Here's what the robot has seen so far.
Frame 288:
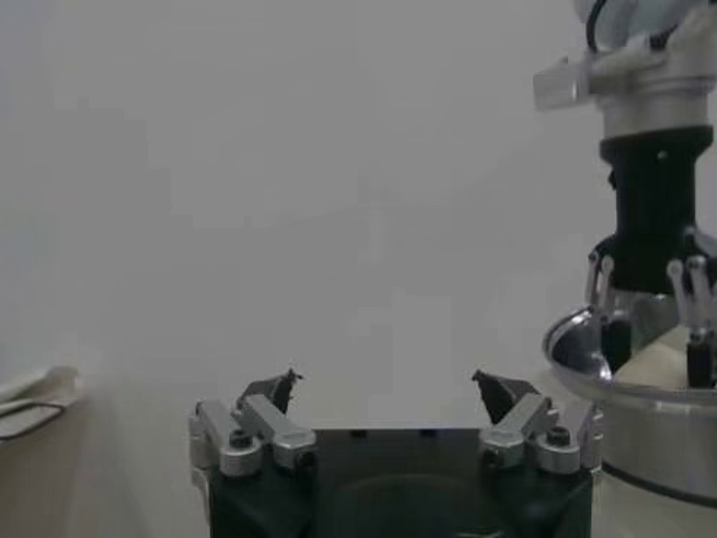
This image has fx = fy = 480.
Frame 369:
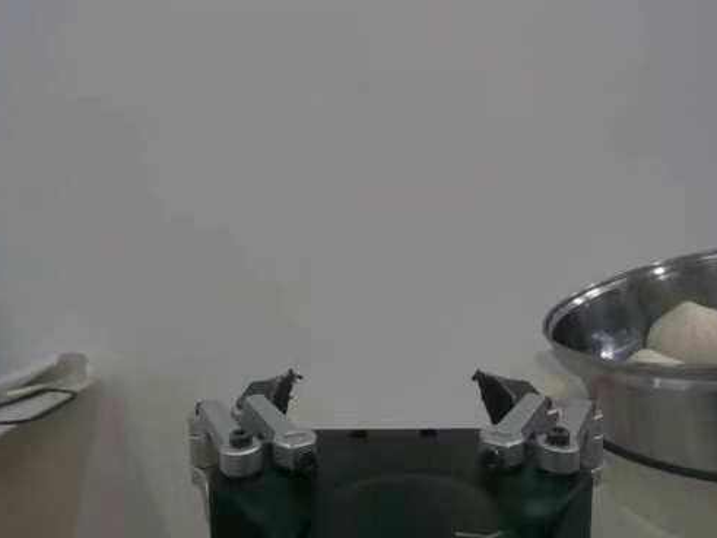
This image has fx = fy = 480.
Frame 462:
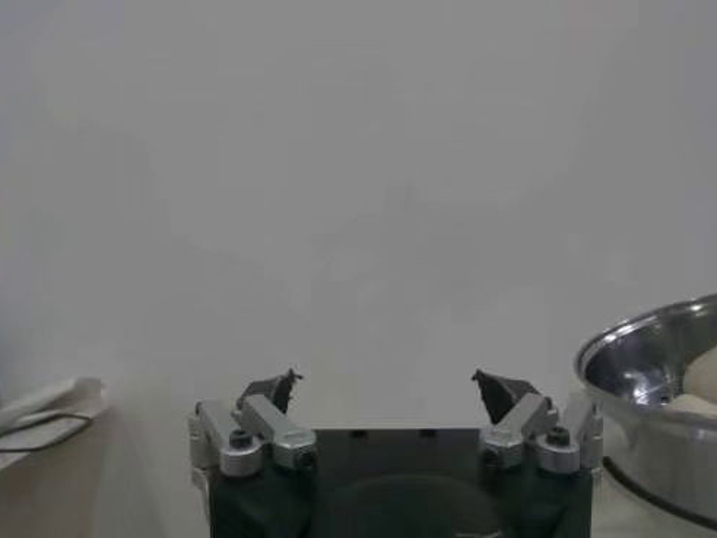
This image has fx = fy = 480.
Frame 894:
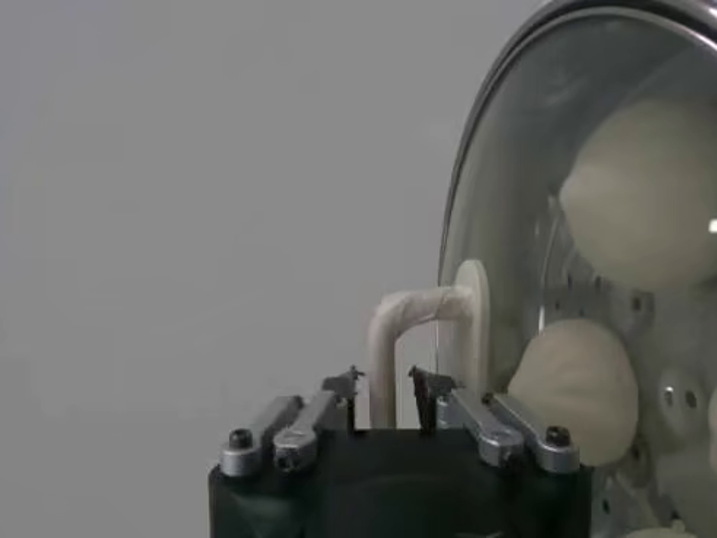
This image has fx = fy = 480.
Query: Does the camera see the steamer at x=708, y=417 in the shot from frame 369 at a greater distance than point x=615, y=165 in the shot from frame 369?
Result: no
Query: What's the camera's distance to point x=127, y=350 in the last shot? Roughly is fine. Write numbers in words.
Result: nineteen inches
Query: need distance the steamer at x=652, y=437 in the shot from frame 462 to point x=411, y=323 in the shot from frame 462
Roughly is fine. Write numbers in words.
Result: fifteen inches
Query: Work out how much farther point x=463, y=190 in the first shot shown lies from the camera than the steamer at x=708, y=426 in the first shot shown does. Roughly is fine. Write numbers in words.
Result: fifteen inches
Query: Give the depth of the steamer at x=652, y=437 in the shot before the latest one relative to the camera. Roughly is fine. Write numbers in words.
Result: twelve inches
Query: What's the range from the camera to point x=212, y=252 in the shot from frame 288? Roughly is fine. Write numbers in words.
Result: twenty-seven inches
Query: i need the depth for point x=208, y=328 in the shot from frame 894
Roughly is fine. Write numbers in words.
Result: nineteen inches
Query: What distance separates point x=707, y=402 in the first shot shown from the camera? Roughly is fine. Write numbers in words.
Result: ten inches
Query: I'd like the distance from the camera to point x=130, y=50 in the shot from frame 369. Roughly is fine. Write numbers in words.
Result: twenty-seven inches
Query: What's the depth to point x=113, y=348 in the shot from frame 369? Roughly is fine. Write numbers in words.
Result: twenty-nine inches
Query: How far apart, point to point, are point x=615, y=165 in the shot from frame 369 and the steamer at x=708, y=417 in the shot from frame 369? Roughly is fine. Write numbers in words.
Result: eighteen inches
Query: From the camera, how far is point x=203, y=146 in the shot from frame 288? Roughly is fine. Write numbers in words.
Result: twenty-seven inches
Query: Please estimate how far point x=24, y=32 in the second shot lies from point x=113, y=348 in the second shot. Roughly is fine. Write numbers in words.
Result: nineteen inches
